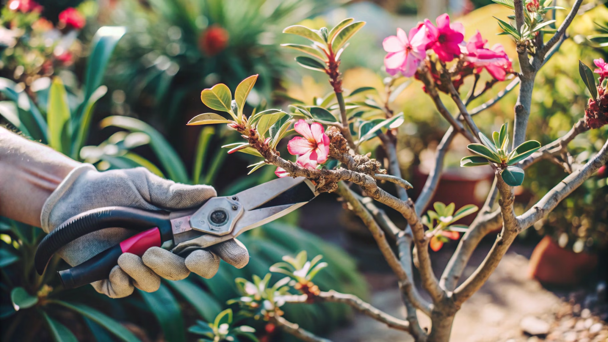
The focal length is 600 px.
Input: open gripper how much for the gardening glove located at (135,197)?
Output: 104 mm
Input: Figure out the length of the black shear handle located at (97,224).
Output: 103 mm
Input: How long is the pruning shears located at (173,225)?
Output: 223 mm
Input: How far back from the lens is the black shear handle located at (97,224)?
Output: 448 mm
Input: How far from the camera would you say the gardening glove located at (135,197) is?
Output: 490 mm
